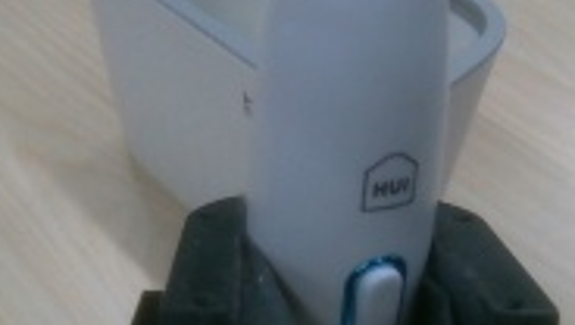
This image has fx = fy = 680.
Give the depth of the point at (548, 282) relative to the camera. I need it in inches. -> 11.2 inches
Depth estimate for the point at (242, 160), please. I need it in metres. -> 0.230 metres
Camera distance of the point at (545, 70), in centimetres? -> 38.0 centimetres
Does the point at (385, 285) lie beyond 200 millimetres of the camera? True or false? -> false
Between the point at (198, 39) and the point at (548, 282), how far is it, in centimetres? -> 18.1 centimetres
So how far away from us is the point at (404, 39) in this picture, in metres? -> 0.077 metres
